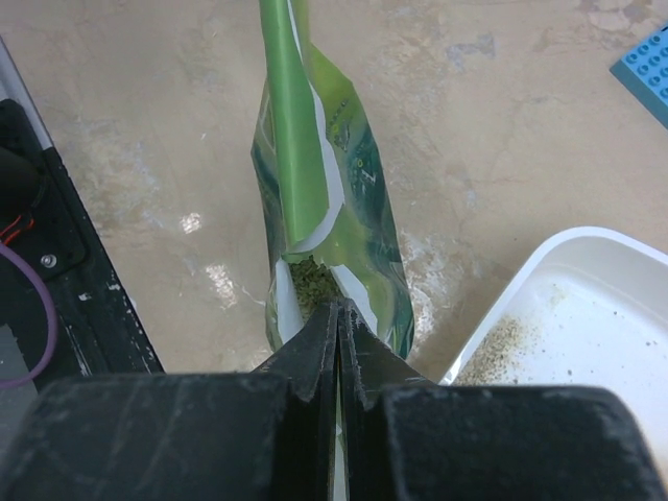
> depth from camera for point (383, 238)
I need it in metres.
0.30 metres.
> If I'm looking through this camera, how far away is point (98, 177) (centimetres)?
42 centimetres.
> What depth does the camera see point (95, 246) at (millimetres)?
410 millimetres.
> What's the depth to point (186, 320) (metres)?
0.40 metres.
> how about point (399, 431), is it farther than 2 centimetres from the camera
Yep.
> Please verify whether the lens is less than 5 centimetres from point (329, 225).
Nope.
